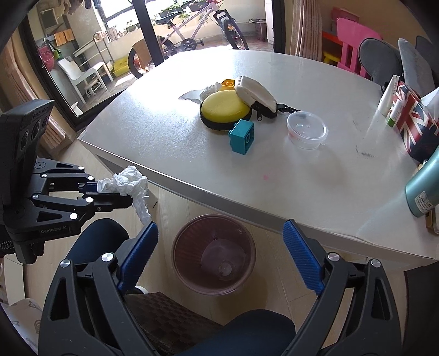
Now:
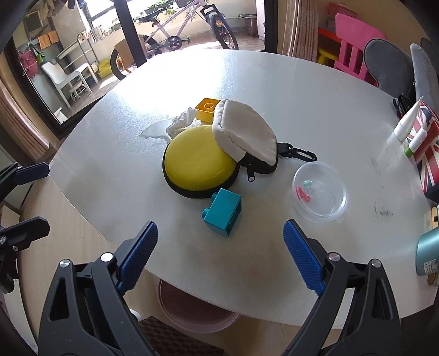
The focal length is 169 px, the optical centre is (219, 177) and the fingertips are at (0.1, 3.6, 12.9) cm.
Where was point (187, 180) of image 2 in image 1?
[219, 116]
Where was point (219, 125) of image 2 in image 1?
[239, 85]
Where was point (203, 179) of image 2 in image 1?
[228, 115]
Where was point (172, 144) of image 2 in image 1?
[207, 99]
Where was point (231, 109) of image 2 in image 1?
[246, 79]
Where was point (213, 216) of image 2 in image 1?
[236, 131]
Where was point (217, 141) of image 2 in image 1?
[238, 94]
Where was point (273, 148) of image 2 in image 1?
[274, 105]
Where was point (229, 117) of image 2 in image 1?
[245, 82]
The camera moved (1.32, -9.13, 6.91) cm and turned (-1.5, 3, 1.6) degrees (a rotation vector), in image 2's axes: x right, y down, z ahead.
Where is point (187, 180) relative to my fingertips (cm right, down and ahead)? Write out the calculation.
Same point in image 1: (219, 116)
Lens distortion: small
Without the rotation = (219, 116) rotated by (1.5, -3, -1.6) degrees = (208, 111)
Parallax in y = 111 − 180 = -69 px
Pixels from centre = 111 − 177 = -66 px
Depth = (focal length × move down − pixels from centre × move ahead) / parallax = (169 × (-9.13) − (-66) × 6.91) / (-69) = (-1542.97 − (-456.06)) / (-69) = -1086.91 / (-69) = 15.8 cm
Right of the camera = (x − centre x) × depth / focal length = (187 − 219) × 15.8 / 169 = -3.0 cm
Down from the camera = (y − centre y) × depth / focal length = (180 − 177) × 15.8 / 169 = 0.3 cm
From the fingertips = (right, down, depth) − fingertips = (-3.0, 0.3, 15.8) − (0.1, 3.6, 12.9) = (-3.1, -3.3, 2.9) cm
Between the fingers? no
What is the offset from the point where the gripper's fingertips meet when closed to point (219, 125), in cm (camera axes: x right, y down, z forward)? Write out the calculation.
Same point in image 1: (239, 85)
Lens distortion: too large to triangulate
Estimated depth ≈ 14.0 cm
Right of the camera ≈ 0.0 cm
Down from the camera ≈ -4.5 cm
From the fingertips = (right, down, depth) − fingertips = (0.0, -4.5, 14.0) − (0.1, 3.6, 12.9) = (-0.1, -8.1, 1.1) cm
Between the fingers? no
